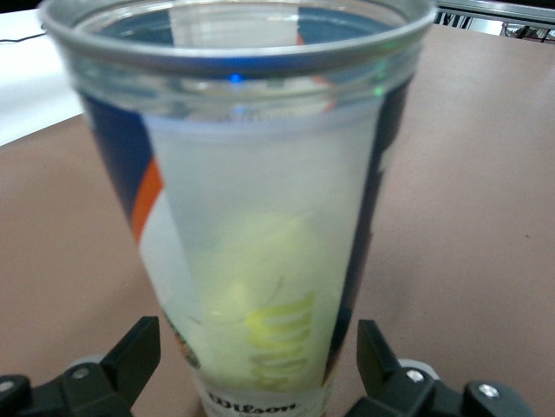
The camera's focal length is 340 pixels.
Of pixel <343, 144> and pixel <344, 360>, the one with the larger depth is pixel <344, 360>.
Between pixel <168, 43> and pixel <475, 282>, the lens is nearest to pixel <168, 43>.
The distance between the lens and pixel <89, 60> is 0.081m.
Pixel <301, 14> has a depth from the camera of 0.153m.
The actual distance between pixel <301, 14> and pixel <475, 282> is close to 0.251m.
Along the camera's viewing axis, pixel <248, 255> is 0.092m out.
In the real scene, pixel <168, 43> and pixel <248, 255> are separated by 0.107m, point to point.
